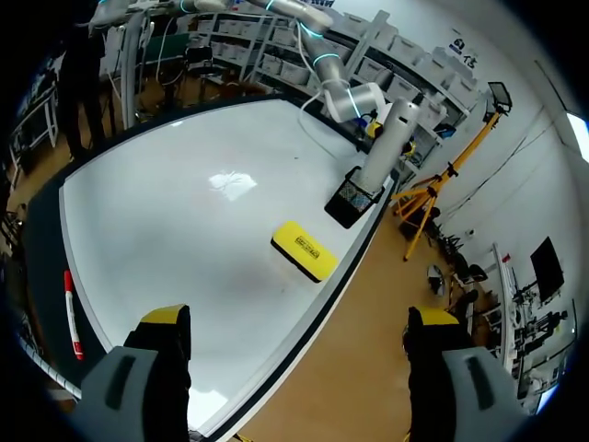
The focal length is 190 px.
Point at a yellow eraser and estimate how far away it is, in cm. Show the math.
Location: (299, 248)
Opposite edges: (279, 229), (329, 273)
Apparent size = √((329 - 279)² + (273 - 229)²) = 67 px
Real size ≈ 10.8 cm
Distance from the camera = focal length · real size / apparent size = 190 · 10.8 / 67 = 30.6 cm
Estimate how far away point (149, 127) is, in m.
0.36
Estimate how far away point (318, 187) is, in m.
0.45
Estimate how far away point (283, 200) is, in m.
0.39
